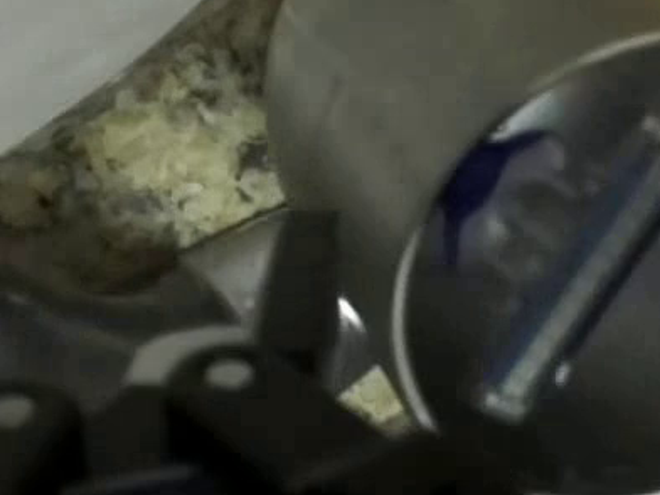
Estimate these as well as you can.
The cup located at (457, 0) vs point (88, 339), which is nearer the lens?
[a] the cup located at (457, 0) [b] point (88, 339)
a
Figure out whether point (196, 150) or point (297, 342) is nearer the camera.
[a] point (297, 342) [b] point (196, 150)
a
From where this photo was taken, how far away is point (90, 246)?
[a] 27.8 centimeters [b] 43.0 centimeters [c] 66.7 centimeters [d] 17.9 centimeters
a
What's the depth of point (149, 143) in this frame?
[a] 26.9 centimeters [b] 49.4 centimeters [c] 8.0 centimeters [d] 14.7 centimeters
a
Point (125, 160) vs point (4, 7): is the first one farther from the camera?
[a] No [b] Yes
a
What is the direct line distance between point (196, 150) and the cup located at (457, 0)?
[a] 10.2 centimeters [b] 5.3 centimeters [c] 1.4 centimeters [d] 2.8 centimeters
a
